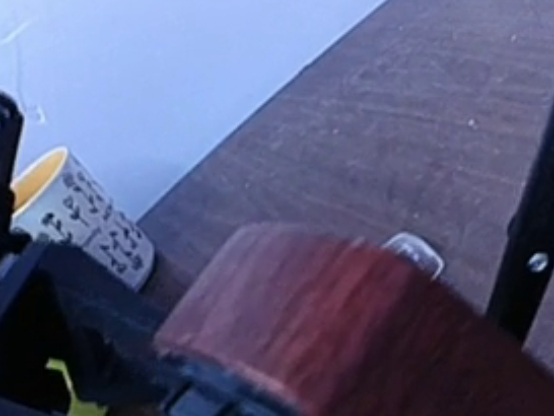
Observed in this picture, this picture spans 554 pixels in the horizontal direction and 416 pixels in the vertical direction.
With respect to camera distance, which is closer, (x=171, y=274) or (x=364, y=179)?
(x=364, y=179)

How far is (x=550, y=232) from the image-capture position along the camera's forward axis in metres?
0.15

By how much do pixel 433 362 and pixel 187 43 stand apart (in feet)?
2.14

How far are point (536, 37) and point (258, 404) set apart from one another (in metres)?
0.49

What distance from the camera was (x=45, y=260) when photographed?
0.23 m

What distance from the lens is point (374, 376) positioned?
82 mm

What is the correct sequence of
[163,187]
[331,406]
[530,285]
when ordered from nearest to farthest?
[331,406] < [530,285] < [163,187]

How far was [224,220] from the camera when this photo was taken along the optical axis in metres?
0.56

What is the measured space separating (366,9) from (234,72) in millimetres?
182

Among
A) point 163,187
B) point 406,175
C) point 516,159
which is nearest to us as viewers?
point 516,159

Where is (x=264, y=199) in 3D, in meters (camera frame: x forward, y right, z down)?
(0.544, -0.009, -0.006)

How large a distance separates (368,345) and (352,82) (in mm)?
553

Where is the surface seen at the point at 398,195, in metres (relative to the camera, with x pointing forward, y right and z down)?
(0.447, 0.079, -0.008)

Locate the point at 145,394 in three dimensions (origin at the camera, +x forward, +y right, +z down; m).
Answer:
(0.249, -0.050, 0.069)

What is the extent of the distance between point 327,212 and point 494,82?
156 mm

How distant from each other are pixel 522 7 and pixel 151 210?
38.8cm

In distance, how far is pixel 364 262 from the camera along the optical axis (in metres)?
0.09

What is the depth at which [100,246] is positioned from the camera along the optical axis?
52.3 centimetres

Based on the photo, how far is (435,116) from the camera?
496 mm

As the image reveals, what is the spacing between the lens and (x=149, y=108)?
696 millimetres

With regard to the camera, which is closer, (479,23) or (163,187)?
(479,23)

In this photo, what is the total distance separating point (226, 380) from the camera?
8.7 centimetres

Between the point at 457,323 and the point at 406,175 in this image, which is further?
the point at 406,175
